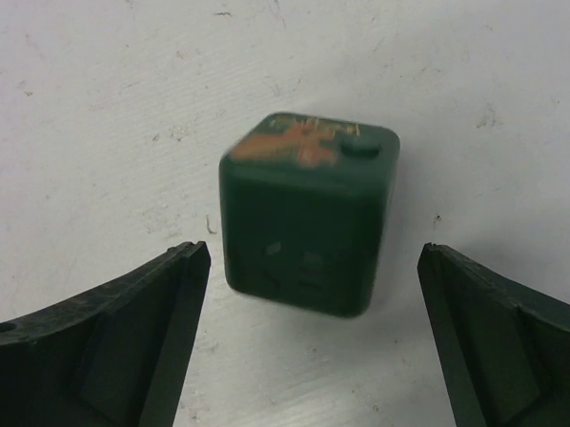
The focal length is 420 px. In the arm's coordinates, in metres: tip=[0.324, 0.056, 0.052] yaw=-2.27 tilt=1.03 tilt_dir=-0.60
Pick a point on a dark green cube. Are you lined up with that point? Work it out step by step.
Dark green cube: pixel (308, 169)
Spot straight below the gripper: (312, 250)
Offset right in the picture ≈ 0.003 m
Offset up in the picture ≈ 0.025 m
Picture right, in the arm's axes = (cos(yaw), sin(yaw)) = (cos(-2.27), sin(-2.27)) = (-0.644, -0.765)
Picture up, in the arm's axes = (-sin(yaw), cos(yaw)) = (0.765, -0.644)
Move = offset right × picture right + offset up × picture up = 0.003 × (-0.644, -0.765) + 0.025 × (0.765, -0.644) = (0.017, -0.018) m
Target = tip + move = (0.324, 0.056) + (0.017, -0.018) = (0.341, 0.038) m
Distance to move = √(0.017² + (-0.018)²) = 0.025 m
Lined up (within 0.02 m)? 0.025 ≥ 0.02, so no
